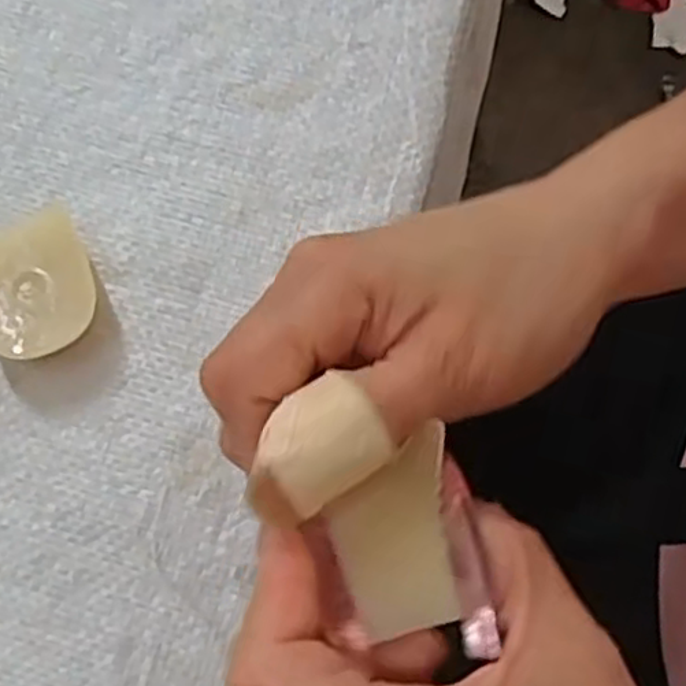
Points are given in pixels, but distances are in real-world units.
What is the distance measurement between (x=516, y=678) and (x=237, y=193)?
183mm

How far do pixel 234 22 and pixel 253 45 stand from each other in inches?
0.44

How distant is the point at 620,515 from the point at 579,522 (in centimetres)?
1.6

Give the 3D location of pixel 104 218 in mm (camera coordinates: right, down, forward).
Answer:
(-80, -41, 289)

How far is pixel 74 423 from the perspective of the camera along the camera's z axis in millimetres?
267

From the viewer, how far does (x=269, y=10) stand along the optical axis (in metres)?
0.315

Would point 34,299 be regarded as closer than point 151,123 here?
Yes

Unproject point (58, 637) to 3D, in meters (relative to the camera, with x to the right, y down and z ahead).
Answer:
(-0.086, 0.089, 0.246)

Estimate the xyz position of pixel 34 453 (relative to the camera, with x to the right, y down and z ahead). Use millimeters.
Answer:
(-98, 35, 263)

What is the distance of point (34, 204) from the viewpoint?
0.289 meters

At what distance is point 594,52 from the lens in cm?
116.1

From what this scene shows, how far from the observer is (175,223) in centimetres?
28.9

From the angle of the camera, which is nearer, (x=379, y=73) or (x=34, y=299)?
(x=34, y=299)

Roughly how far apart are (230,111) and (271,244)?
0.051 metres

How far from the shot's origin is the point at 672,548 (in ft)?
1.103

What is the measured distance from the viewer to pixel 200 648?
0.245 meters

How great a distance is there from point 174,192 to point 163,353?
57 mm

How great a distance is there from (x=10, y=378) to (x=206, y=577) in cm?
9.0

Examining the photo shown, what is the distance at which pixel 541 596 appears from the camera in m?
0.190

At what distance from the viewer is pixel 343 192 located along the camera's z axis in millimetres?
296
